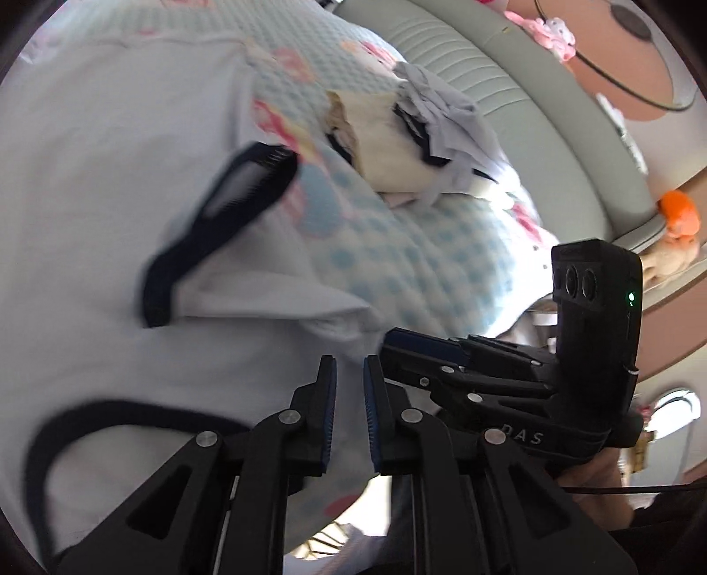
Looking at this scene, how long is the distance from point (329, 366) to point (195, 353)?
6.6 cm

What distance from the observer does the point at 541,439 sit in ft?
0.266

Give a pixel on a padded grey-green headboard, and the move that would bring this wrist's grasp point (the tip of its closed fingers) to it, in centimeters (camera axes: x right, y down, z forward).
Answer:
[508, 89], offset (46.2, -62.1, 37.9)

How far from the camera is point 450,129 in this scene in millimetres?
225

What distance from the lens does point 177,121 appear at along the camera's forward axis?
155 millimetres

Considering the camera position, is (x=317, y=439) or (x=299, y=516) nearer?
(x=317, y=439)

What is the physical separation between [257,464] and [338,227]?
0.180 meters

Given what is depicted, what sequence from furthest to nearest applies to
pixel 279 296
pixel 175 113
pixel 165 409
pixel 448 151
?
pixel 448 151 > pixel 175 113 > pixel 279 296 > pixel 165 409

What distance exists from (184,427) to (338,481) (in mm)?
96

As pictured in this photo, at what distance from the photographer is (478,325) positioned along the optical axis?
283mm

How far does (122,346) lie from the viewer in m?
0.093

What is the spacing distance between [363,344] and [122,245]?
0.143m

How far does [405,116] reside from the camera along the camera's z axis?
273mm

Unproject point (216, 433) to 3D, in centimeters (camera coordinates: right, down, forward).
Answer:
(-3.9, 4.1, 6.8)

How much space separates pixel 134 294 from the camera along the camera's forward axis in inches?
4.12

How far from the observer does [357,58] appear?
0.417m

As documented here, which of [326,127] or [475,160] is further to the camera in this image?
[326,127]

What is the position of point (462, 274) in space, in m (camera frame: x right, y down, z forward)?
(0.130, -0.023, 0.286)
